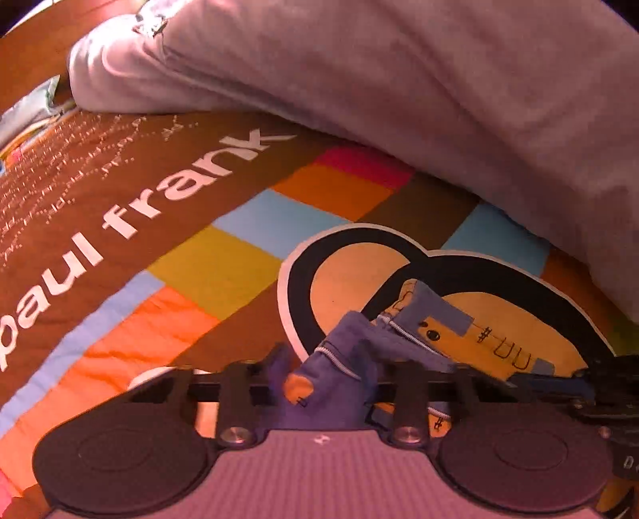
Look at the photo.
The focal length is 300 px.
Looking at this photo, what's the depth of the spot at pixel [173, 215] in mm? 241 millimeters.
In this image, which is closer: the spot at pixel [326, 426] or the spot at pixel [447, 211]? That would be the spot at pixel [326, 426].
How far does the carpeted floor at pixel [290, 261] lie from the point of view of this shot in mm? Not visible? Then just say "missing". missing
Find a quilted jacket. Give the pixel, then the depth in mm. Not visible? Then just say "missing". missing
colourful patchwork bedspread visible? Return a boolean. True
Calculate the distance from the spot at pixel [249, 158] to the large grey-white pillow at pixel [398, 88]. (in mm)
Not visible? Then just say "missing". About 167 millimeters.
